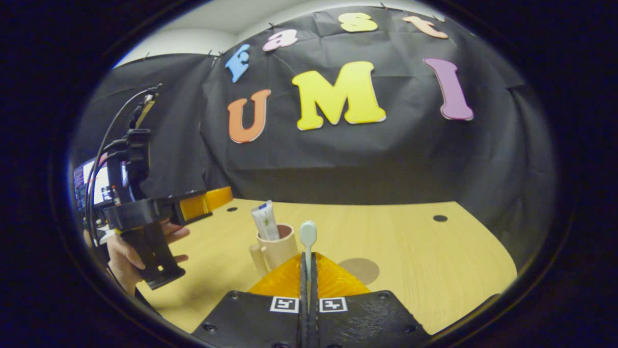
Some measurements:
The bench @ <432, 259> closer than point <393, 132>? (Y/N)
Y.
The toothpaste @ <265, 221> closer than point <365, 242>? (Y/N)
Y.
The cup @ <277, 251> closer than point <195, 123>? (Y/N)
Y.
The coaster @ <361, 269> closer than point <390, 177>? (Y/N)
Y.
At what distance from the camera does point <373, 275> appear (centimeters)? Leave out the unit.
21.7
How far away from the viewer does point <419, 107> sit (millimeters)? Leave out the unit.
414
